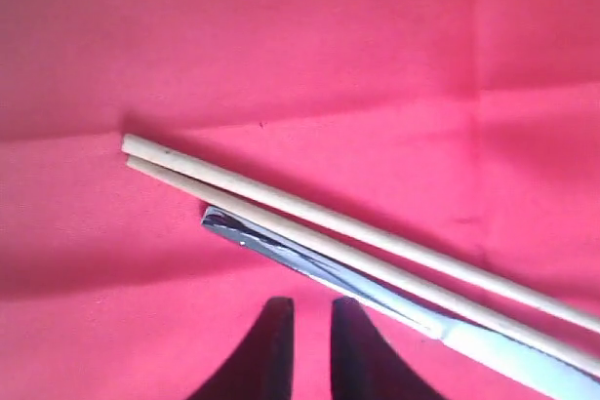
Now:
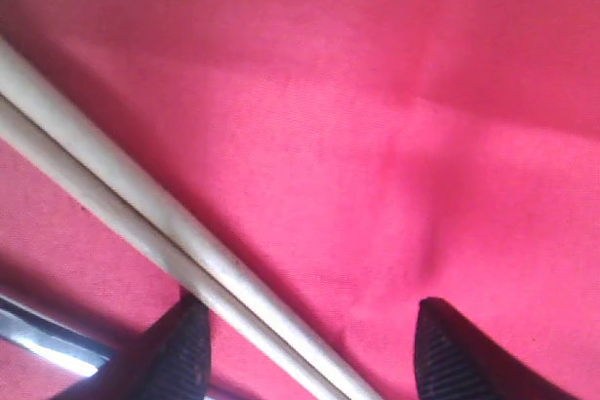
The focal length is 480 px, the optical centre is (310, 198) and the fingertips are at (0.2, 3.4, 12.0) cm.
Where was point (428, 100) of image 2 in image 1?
[490, 90]
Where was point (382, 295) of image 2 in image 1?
[506, 224]
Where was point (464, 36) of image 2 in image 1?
[499, 44]
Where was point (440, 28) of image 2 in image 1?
[481, 45]
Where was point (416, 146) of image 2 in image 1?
[492, 119]
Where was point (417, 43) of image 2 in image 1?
[469, 59]
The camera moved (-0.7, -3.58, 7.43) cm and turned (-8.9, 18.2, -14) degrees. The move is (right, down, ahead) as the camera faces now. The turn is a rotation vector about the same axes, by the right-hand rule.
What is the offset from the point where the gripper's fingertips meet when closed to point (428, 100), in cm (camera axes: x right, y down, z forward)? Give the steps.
Same point in image 1: (490, 90)
Lens distortion: small
With the camera's turn undone = (490, 90) rotated by (8.9, -18.2, 14) degrees = (363, 47)
Disparity in x = 363 - 428 = -65 px
Pixels from centre = 363 - 310 = 53 px
Depth = (focal length * move right - pixels from centre * move ahead) / disparity = (480 * (-0.7) - 53 * 7.43) / (-65) = (-336 - 393.79) / (-65) = -729.79 / (-65) = 11.2 cm
Right of the camera = (x - centre x) * depth / focal length = (428 - 310) * 11.2 / 480 = 2.8 cm
Down from the camera = (y - centre y) * depth / focal length = (100 - 198) * 11.2 / 480 = -2.3 cm
From the fingertips = (right, down, depth) - fingertips = (2.8, -2.3, 11.2) - (0.2, 3.4, 12.0) = (2.6, -5.7, -0.8) cm
Between the fingers? no
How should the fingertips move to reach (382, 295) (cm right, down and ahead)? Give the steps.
Same point in image 1: (506, 224)
Lens distortion: small
With the camera's turn undone = (506, 224) rotated by (8.9, -18.2, 14) degrees = (342, 176)
Disparity in y = 176 - 295 = -119 px
Pixels from centre = 176 - 198 = -22 px
Depth = (focal length * move down - pixels from centre * move ahead) / disparity = (480 * (-3.58) - (-22) * 7.43) / (-119) = (-1718.4 - (-163.46)) / (-119) = -1554.94 / (-119) = 13.1 cm
Right of the camera = (x - centre x) * depth / focal length = (382 - 310) * 13.1 / 480 = 2.0 cm
Down from the camera = (y - centre y) * depth / focal length = (295 - 198) * 13.1 / 480 = 2.6 cm
From the fingertips = (right, down, depth) - fingertips = (2.0, 2.6, 13.1) - (0.2, 3.4, 12.0) = (1.8, -0.8, 1.1) cm
Between the fingers? maybe
